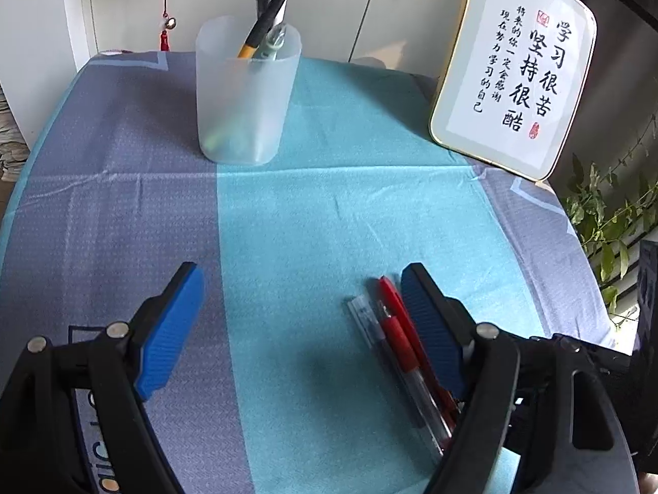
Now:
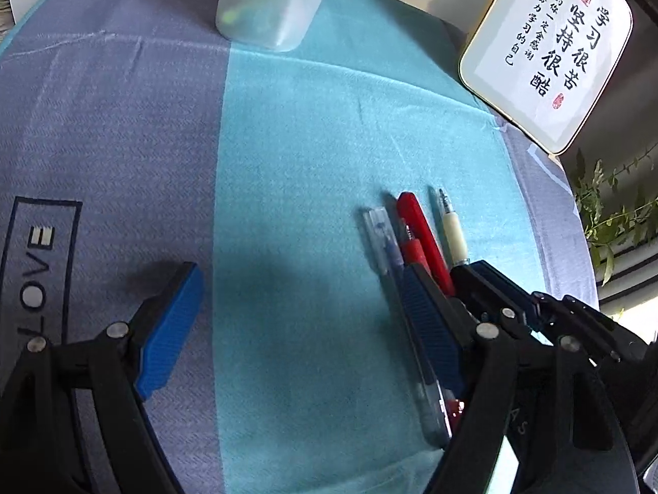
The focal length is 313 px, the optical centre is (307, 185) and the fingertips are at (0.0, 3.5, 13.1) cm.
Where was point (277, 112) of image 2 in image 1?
[265, 228]
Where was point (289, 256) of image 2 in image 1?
[289, 347]
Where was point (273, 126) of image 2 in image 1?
[263, 242]
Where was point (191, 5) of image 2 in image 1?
[176, 129]
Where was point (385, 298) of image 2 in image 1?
[372, 367]
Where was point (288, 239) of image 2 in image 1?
[287, 334]
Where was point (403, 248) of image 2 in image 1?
[383, 324]
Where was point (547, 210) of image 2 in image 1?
[536, 242]
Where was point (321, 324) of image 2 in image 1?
[321, 395]
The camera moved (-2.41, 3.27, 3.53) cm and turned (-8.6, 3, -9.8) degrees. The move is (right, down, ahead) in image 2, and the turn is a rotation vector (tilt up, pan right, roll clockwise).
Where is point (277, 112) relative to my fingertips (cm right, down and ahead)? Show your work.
In image 1: (265, 228)
Lens distortion: small
Corrected for the turn = (265, 228) rotated by (8.6, -3, 9.8) degrees = (246, 172)
Parallax in y = 172 - 112 = 60 px
Pixels from centre = 172 - 185 = -13 px
Depth = (focal length * move down - pixels from centre * move ahead) / parallax = (313 * 3.27 - (-13) * 3.53) / 60 = (1023.51 - (-45.89)) / 60 = 1069.4 / 60 = 17.8 cm
Right of the camera = (x - centre x) * depth / focal length = (277 - 307) * 17.8 / 313 = -1.7 cm
Down from the camera = (y - centre y) * depth / focal length = (112 - 185) * 17.8 / 313 = -4.2 cm
Offset = (right, down, depth) - fingertips = (-1.7, -4.2, 17.8) - (0.0, 3.5, 13.1) = (-1.7, -7.7, 4.7) cm
Would closing now pinch that exact spot? no
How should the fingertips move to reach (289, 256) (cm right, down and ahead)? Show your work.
In image 1: (289, 347)
Lens distortion: too large to triangulate
Depth by eye ≈ 13.8 cm
Right of the camera = (x - centre x) * depth / focal length = (289 - 307) * 13.8 / 313 = -0.8 cm
Down from the camera = (y - centre y) * depth / focal length = (256 - 185) * 13.8 / 313 = 3.1 cm
Offset = (right, down, depth) - fingertips = (-0.8, 3.1, 13.8) - (0.0, 3.5, 13.1) = (-0.8, -0.4, 0.7) cm
Would closing now pinch that exact spot? maybe
